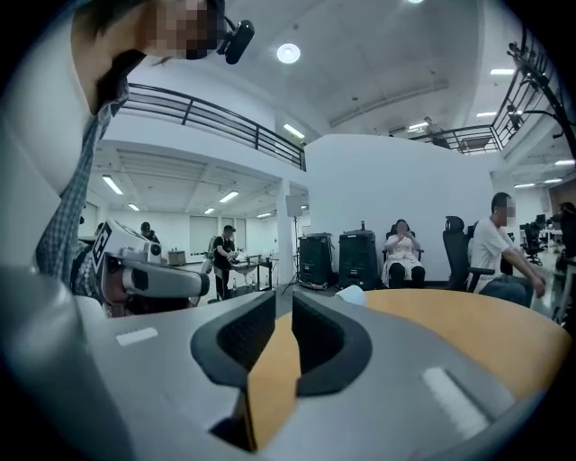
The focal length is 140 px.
Straight-line distance, the fan @ (350, 293) to the spot at pixel (355, 284): 1.90 metres.
The picture puts the fan @ (350, 293) at a depth of 0.27 metres.
In this photo, of the spot at pixel (355, 284) and the spot at pixel (312, 278), the one closer to the camera is the spot at pixel (355, 284).
